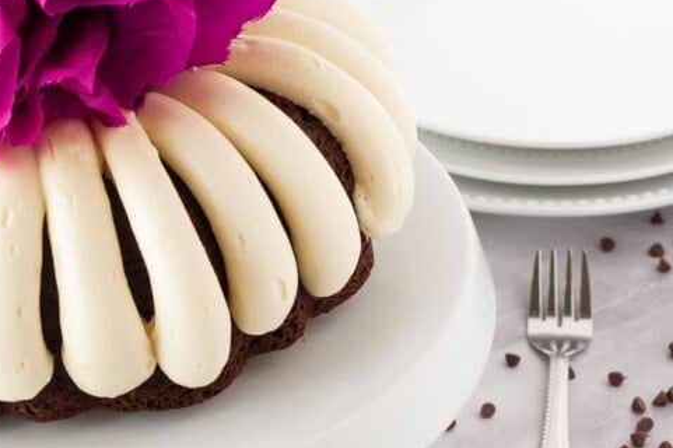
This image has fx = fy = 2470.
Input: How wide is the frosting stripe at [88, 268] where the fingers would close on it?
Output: 2.3 cm.
